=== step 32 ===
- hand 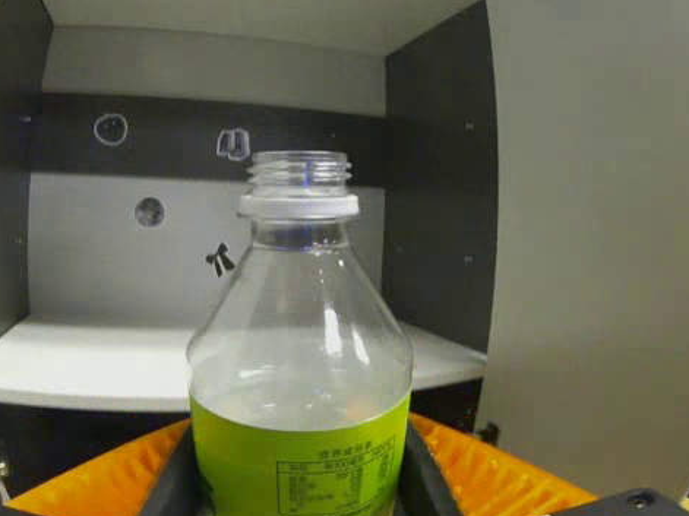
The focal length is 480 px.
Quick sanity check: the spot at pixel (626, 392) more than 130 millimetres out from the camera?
yes
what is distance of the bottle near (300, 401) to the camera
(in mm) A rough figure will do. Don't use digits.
one hundred two millimetres
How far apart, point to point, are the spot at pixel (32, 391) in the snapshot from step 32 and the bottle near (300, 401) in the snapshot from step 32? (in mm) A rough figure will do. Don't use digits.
two hundred ninety-one millimetres
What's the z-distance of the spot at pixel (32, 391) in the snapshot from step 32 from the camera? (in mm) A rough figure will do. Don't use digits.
two hundred seventy-nine millimetres
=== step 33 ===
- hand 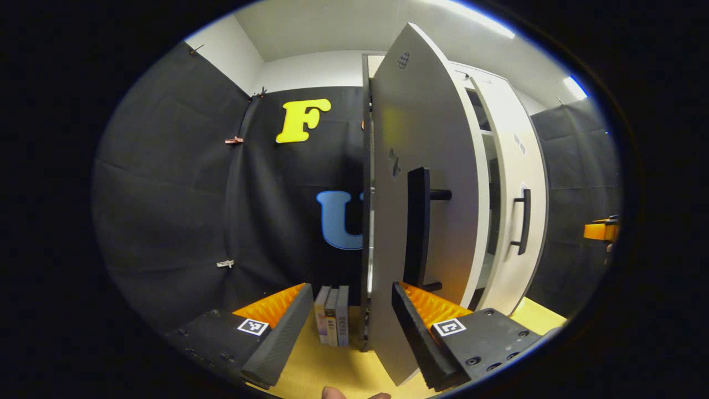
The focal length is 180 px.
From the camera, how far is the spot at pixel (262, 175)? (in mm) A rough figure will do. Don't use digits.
seven hundred ninety-two millimetres
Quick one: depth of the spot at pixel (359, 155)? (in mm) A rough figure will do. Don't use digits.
eight hundred ninety-seven millimetres
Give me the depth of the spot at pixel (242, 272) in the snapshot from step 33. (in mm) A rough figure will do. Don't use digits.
six hundred eighty-four millimetres
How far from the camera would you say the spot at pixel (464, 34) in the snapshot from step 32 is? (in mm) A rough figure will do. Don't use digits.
four hundred seventy-seven millimetres
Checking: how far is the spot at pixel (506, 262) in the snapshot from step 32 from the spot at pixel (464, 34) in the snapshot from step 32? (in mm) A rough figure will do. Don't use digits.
three hundred two millimetres
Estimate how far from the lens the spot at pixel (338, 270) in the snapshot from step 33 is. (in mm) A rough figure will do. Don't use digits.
eight hundred ten millimetres
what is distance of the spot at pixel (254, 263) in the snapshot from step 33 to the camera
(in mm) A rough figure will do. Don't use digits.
seven hundred sixteen millimetres
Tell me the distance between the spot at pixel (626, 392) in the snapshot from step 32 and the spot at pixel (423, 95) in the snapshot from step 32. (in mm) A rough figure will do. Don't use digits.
four hundred sixty-one millimetres
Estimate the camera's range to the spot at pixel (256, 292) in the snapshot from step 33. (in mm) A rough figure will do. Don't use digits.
six hundred eighty-nine millimetres
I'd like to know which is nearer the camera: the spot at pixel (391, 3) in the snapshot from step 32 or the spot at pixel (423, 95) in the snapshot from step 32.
the spot at pixel (391, 3) in the snapshot from step 32
